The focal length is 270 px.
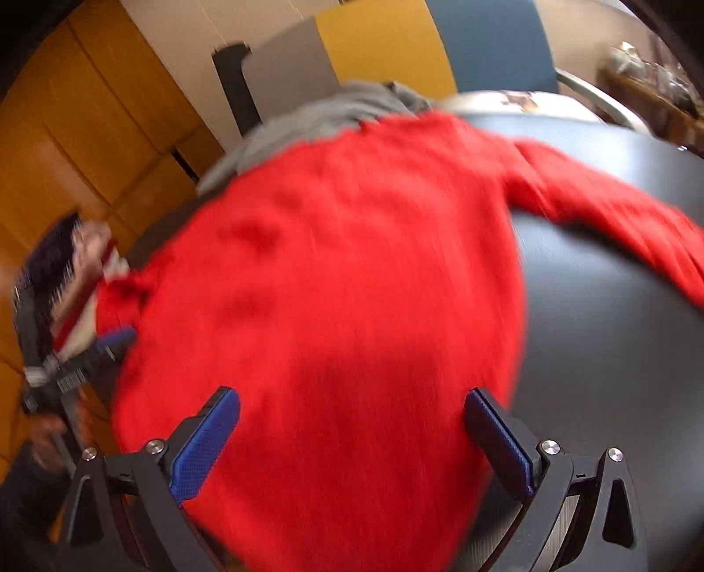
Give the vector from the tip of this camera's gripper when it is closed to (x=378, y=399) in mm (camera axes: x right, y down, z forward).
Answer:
(13, 11, 8)

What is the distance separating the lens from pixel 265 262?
232 mm

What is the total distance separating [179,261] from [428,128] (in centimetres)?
37.8

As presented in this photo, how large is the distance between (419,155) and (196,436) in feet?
0.959

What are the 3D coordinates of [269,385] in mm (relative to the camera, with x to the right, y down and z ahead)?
(-53, 49, 163)

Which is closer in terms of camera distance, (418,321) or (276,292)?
(418,321)

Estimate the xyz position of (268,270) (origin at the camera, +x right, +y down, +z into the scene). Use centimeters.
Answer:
(-7.1, -3.2, 22.2)

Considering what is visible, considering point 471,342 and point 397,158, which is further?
point 397,158

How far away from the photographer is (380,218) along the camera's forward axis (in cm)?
21.0

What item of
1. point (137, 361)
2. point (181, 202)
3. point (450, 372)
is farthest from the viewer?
point (181, 202)

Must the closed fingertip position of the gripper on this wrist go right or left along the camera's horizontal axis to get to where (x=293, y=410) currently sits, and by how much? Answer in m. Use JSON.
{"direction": "left", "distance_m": 0.035}

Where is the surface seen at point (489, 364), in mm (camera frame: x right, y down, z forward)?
(73, 30, 127)

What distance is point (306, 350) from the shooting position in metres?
0.168

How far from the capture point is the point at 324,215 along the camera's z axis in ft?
0.771

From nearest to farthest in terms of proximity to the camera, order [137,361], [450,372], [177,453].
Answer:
[177,453], [450,372], [137,361]

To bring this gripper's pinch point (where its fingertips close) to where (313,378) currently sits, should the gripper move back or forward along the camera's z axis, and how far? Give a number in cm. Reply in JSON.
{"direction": "forward", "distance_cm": 2.7}

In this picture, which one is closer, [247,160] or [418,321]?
[418,321]

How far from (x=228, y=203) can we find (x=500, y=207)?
383mm

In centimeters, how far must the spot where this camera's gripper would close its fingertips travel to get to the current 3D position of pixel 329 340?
4.3

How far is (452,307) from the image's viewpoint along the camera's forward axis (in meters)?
0.147

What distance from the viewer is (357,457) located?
12.4 centimetres

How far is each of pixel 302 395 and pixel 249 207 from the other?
0.276 metres

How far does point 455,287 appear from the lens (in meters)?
0.153

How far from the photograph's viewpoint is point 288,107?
0.801 meters

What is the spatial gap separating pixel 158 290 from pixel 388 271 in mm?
317

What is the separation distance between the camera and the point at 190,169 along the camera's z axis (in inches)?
42.91

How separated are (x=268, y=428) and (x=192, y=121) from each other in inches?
64.84
